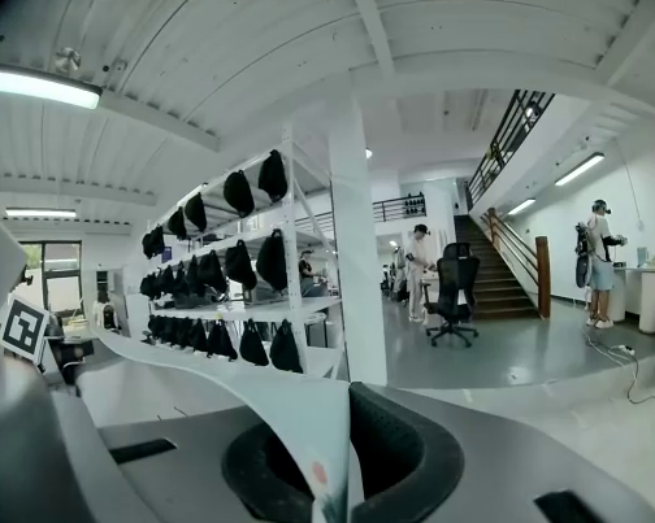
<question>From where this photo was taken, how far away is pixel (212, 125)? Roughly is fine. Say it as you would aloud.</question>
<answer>One hundred seventy-eight centimetres.</answer>
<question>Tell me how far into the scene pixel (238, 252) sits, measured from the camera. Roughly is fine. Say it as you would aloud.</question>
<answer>Ninety-seven centimetres.</answer>
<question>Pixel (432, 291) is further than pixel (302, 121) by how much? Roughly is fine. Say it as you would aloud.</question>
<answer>Forty-seven centimetres.</answer>
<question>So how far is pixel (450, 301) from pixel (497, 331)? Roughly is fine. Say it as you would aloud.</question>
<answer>Ninety-six centimetres.</answer>
